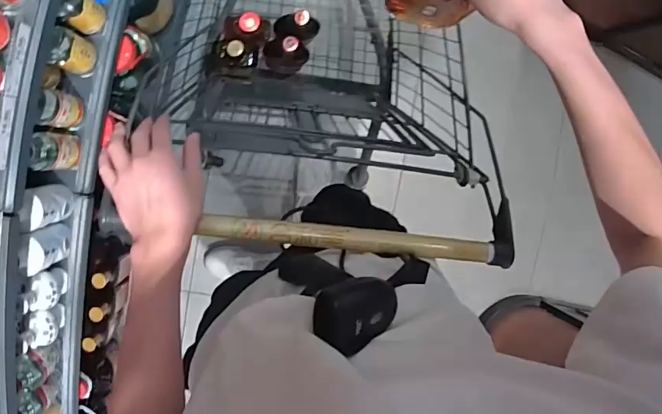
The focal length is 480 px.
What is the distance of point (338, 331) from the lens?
0.377 meters

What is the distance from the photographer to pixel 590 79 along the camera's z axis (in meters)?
0.365

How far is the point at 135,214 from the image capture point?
47.8 centimetres

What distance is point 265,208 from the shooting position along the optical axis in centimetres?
148.8

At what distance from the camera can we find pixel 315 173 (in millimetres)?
1384

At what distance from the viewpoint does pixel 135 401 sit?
1.301ft

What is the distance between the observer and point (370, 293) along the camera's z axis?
0.412 m

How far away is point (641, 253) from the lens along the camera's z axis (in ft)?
1.240

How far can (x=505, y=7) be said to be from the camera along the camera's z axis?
0.402m
